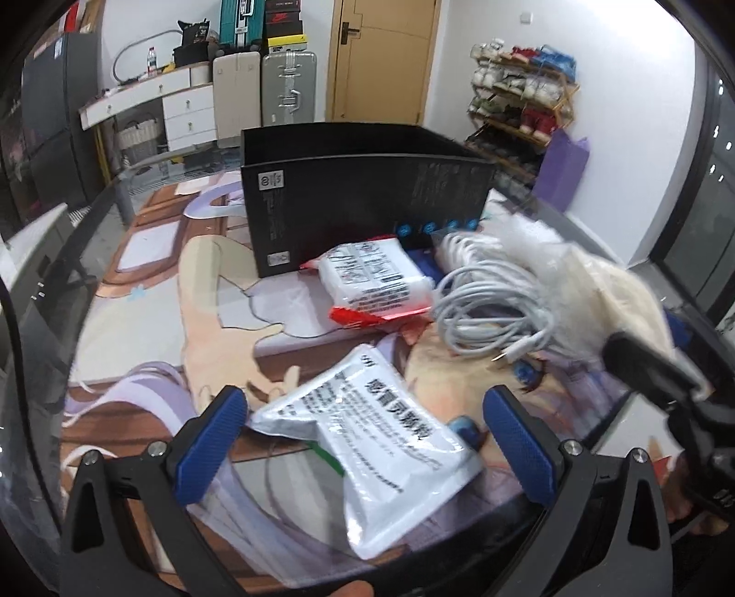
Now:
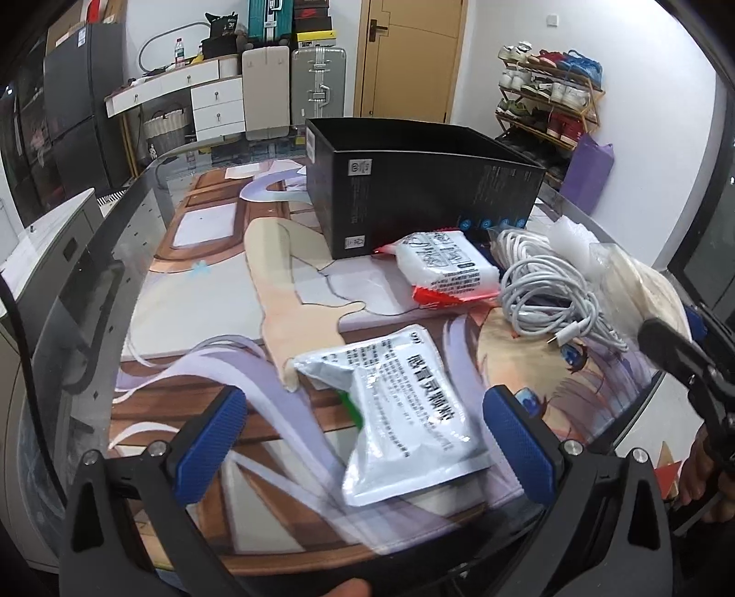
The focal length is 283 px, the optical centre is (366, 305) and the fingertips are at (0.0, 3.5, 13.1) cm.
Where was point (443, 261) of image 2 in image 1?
[365, 276]
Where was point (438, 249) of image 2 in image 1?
[362, 262]
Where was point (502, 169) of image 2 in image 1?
[442, 167]
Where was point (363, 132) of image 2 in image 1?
[291, 139]
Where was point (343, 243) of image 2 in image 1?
[267, 261]
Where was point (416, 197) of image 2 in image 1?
[339, 206]
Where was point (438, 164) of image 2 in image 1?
[364, 168]
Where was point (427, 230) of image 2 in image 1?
[356, 241]
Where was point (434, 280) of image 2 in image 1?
[351, 299]
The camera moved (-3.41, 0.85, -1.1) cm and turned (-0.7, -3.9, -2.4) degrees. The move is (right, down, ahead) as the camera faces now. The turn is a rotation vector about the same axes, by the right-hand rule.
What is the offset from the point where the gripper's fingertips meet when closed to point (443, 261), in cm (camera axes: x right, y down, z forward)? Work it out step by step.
Match in image 1: (365, 276)
Lens distortion: small
With the camera's turn undone = (365, 276) rotated by (0.7, 3.9, 2.4) degrees = (386, 273)
Parallax in x = 386 - 443 = -57 px
Pixels from centre = 386 - 366 = 20 px
Depth = (focal length × move right - pixels from centre × move ahead) / parallax = (283 × (-3.41) - 20 × (-1.1)) / (-57) = (-965.03 - (-22)) / (-57) = -943.03 / (-57) = 16.5 cm
Right of the camera ≈ 4.6 cm
Down from the camera ≈ -2.7 cm
From the fingertips = (right, down, depth) - fingertips = (4.6, -2.7, 16.5) - (0.0, 3.5, 13.1) = (4.6, -6.2, 3.4) cm
Would closing now pinch that exact spot? no
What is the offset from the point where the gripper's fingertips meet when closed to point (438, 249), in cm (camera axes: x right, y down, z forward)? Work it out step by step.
Match in image 1: (362, 262)
Lens distortion: small
With the camera's turn undone = (362, 262) rotated by (0.7, 3.9, 2.4) degrees = (383, 259)
Parallax in x = 383 - 438 = -55 px
Pixels from centre = 383 - 366 = 17 px
Depth = (focal length × move right - pixels from centre × move ahead) / parallax = (283 × (-3.41) - 17 × (-1.1)) / (-55) = (-965.03 - (-18.7)) / (-55) = -946.33 / (-55) = 17.2 cm
Right of the camera ≈ 4.5 cm
Down from the camera ≈ -3.5 cm
From the fingertips = (right, down, depth) - fingertips = (4.5, -3.5, 17.2) - (0.0, 3.5, 13.1) = (4.5, -7.0, 4.1) cm
Would closing now pinch that exact spot? no
